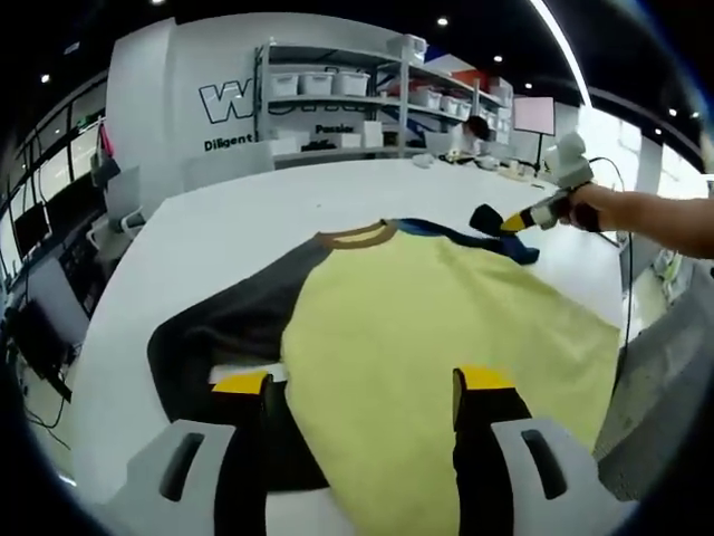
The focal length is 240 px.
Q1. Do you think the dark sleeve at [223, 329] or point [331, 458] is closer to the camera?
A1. Point [331, 458].

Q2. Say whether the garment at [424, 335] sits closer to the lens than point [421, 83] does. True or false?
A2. True.

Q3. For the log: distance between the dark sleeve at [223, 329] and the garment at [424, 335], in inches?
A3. Around 7.3 in.

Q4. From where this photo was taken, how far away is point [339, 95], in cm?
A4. Around 181.6 cm.

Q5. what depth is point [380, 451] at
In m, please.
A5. Around 0.118 m.

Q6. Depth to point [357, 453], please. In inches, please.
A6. Around 4.6 in.

